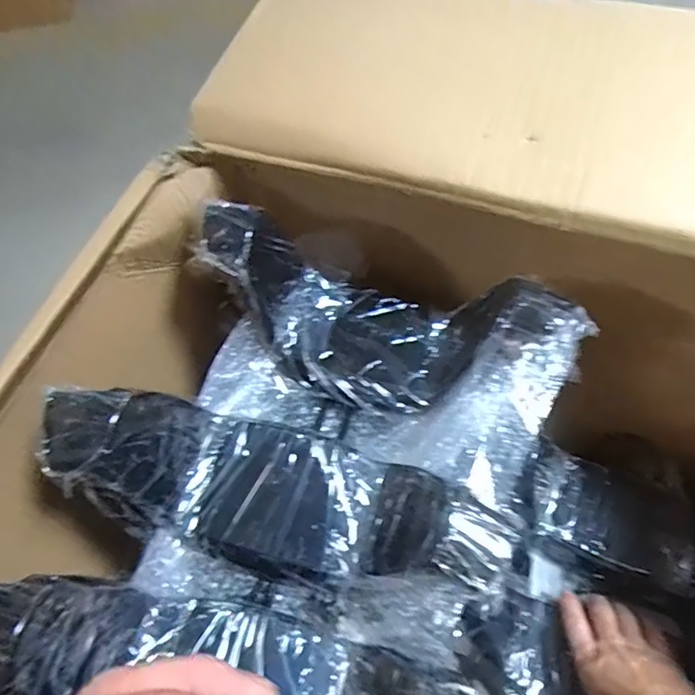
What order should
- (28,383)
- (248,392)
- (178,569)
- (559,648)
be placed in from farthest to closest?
1. (559,648)
2. (248,392)
3. (178,569)
4. (28,383)

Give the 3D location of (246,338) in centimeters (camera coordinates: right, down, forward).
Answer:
(-8.9, -0.8, 47.3)

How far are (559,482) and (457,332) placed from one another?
25.4 centimetres

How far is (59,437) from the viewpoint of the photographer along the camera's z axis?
1.056ft

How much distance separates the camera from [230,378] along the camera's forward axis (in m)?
0.471

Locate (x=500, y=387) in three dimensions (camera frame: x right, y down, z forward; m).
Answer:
(0.116, 0.031, 0.406)

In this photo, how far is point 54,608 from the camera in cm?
28.3

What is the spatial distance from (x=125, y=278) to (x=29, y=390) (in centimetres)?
11.9

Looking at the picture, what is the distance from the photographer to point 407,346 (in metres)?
0.493

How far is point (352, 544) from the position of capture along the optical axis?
0.410 m

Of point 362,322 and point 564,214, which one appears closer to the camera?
point 564,214

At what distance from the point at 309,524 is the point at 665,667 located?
13.85 inches

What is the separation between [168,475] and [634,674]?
41.9 cm

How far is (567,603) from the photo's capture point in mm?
550

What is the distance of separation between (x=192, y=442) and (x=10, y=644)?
0.554ft

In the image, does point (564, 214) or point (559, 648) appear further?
point (559, 648)

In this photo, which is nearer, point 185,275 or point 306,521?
point 306,521

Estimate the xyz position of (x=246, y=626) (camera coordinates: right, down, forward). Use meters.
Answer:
(-0.069, 0.191, 0.366)

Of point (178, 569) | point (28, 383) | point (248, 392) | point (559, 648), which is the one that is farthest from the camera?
point (559, 648)

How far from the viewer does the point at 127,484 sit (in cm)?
35.1

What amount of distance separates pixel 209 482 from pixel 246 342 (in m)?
0.126

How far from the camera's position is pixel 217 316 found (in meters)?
0.564

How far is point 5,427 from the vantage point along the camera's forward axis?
36.9 cm
